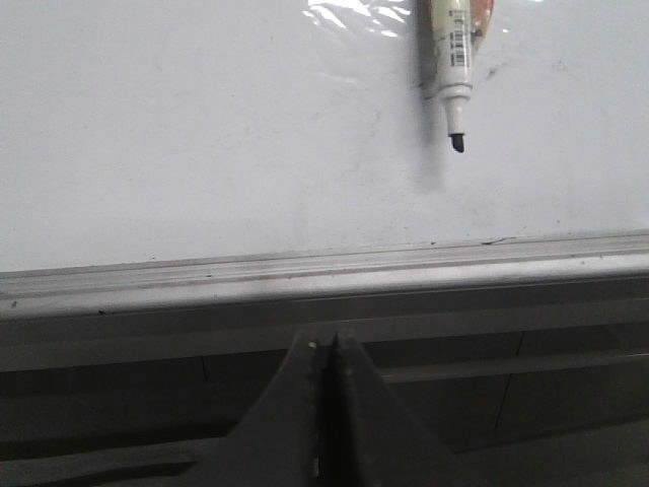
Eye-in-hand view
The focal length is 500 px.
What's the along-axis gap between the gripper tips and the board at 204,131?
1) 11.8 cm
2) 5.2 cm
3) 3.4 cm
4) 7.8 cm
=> 1) 11.8 cm
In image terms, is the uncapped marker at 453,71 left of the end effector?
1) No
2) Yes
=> 1) No
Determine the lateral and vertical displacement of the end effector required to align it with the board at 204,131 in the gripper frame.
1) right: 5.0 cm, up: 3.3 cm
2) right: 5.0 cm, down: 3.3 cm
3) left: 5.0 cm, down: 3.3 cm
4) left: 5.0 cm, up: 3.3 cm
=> 4) left: 5.0 cm, up: 3.3 cm
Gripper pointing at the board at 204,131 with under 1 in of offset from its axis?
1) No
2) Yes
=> 1) No
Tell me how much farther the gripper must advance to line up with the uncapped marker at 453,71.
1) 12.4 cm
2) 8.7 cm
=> 1) 12.4 cm
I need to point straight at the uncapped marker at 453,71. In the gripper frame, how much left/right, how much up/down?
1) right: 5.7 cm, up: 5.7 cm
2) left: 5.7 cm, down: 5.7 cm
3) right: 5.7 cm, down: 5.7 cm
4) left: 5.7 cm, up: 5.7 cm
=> 1) right: 5.7 cm, up: 5.7 cm
